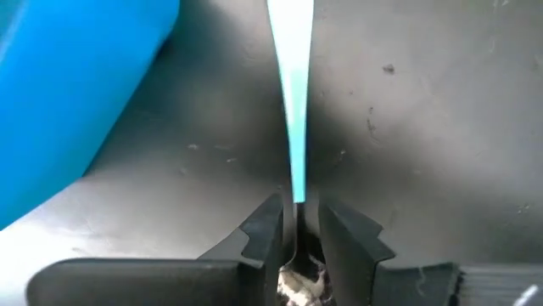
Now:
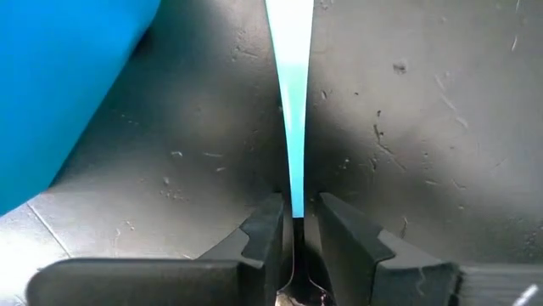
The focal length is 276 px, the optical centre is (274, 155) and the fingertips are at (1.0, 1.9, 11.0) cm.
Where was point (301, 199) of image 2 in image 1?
[302, 186]
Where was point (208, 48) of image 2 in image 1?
[220, 53]
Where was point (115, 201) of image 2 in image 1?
[138, 190]
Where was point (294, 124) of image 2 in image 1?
[296, 120]
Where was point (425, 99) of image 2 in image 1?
[412, 97]
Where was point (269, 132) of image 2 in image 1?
[273, 127]
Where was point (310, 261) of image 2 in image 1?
[310, 242]
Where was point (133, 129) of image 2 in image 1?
[155, 125]
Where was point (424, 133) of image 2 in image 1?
[412, 127]
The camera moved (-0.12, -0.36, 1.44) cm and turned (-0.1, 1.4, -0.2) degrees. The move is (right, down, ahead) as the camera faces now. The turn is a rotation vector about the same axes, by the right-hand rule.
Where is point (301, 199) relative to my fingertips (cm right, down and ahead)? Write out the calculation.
Same point in image 1: (302, 186)
Lens distortion: small
Without the rotation = (302, 186) rotated by (0.1, -1.4, 0.2) degrees = (295, 186)
Shift in y = 186 - 199 = -13 px
Pixels from centre = 186 - 155 = 31 px
Depth = (focal length × move down - pixels from centre × move ahead) / shift = (276 × (-0.36) - 31 × 1.44) / (-13) = (-99.36 - 44.64) / (-13) = -144 / (-13) = 11.1 cm
Right of the camera = (x - centre x) × depth / focal length = (301 - 274) × 11.1 / 276 = 1.1 cm
Down from the camera = (y - centre y) × depth / focal length = (199 - 155) × 11.1 / 276 = 1.8 cm
Offset = (right, down, depth) - fingertips = (1.1, 1.8, 11.1) - (1.0, 1.9, 11.0) = (0.1, -0.1, 0.1) cm
Is that point where the fingertips would close? yes
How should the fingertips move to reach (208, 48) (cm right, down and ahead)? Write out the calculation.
Same point in image 1: (220, 53)
Lens distortion: small
Without the rotation = (220, 53) rotated by (0.1, -1.4, 0.2) degrees = (213, 52)
Shift in x = 213 - 208 = 5 px, too small to triangulate
Estimated depth ≈ 10.4 cm
Right of the camera = (x - centre x) × depth / focal length = (208 - 274) × 10.4 / 276 = -2.5 cm
Down from the camera = (y - centre y) × depth / focal length = (48 - 155) × 10.4 / 276 = -4.0 cm
Offset = (right, down, depth) - fingertips = (-2.5, -4.0, 10.4) - (1.0, 1.9, 11.0) = (-3.5, -5.9, -0.6) cm
Is that point where the fingertips would close? no
